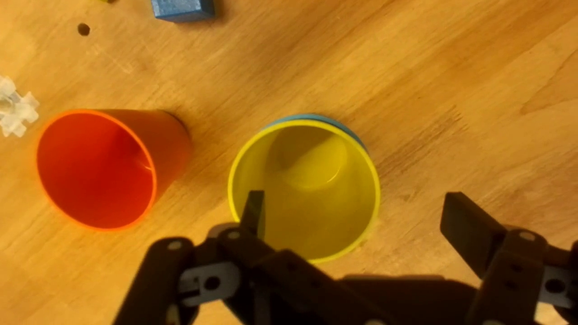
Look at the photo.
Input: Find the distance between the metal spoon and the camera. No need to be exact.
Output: No metal spoon in this image
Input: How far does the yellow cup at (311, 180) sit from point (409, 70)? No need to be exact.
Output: Approx. 4 inches
